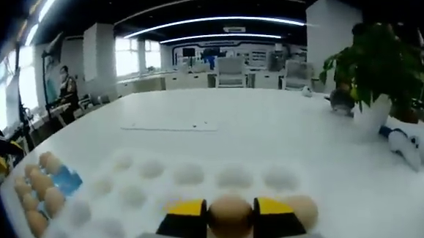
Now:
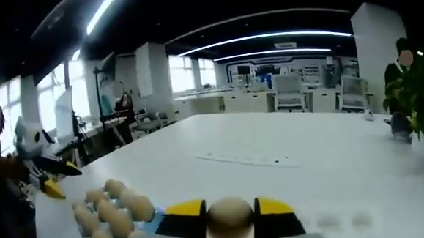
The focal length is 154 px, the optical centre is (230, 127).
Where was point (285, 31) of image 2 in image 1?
[236, 16]
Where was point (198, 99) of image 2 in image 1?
[141, 81]
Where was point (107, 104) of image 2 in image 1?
[52, 89]
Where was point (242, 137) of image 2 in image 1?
[168, 108]
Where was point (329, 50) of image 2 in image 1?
[279, 37]
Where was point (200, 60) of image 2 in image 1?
[146, 42]
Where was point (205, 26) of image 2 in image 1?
[155, 7]
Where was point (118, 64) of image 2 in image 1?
[64, 47]
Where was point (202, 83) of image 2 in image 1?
[146, 65]
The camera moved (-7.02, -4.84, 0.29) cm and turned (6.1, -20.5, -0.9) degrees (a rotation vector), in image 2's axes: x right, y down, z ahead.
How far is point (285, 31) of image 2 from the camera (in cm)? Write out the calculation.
Same point in image 1: (236, 16)
Lens distortion: too large to triangulate
Depth ≈ 389.5 cm
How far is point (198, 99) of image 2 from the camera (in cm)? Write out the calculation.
Same point in image 1: (141, 81)
Lens distortion: too large to triangulate
Depth ≈ 331.4 cm
